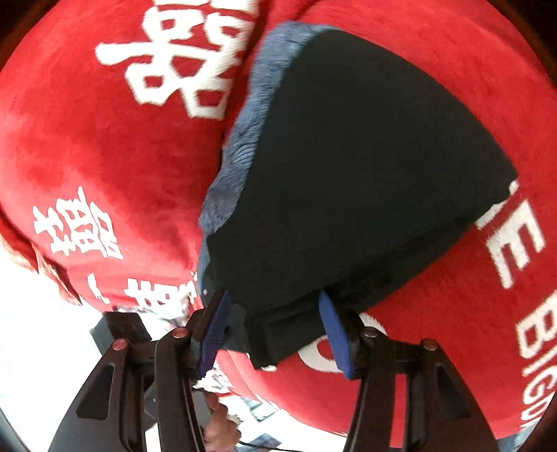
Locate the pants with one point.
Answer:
(366,181)

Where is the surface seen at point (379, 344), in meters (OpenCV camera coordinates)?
(0.041, 0.042, 0.068)

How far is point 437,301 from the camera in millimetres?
106

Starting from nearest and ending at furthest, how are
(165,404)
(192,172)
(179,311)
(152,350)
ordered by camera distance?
(165,404) → (152,350) → (192,172) → (179,311)

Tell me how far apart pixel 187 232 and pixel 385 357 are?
36.8cm

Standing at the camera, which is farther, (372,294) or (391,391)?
(372,294)

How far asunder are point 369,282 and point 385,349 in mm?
62

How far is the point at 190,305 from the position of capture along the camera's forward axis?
2.662 ft

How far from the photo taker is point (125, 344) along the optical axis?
2.63 inches

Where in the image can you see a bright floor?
[42,330]

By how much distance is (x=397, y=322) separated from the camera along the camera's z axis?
126 millimetres

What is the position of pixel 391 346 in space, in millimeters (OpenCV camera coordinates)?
(45, 43, 65)

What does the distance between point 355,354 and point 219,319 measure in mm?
68

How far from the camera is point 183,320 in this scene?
2.648 ft

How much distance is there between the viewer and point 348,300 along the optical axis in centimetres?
12.6

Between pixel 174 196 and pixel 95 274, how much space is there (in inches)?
17.45

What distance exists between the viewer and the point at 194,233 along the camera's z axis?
1.223 ft

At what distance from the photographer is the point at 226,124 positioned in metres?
0.219

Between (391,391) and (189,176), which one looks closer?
(391,391)
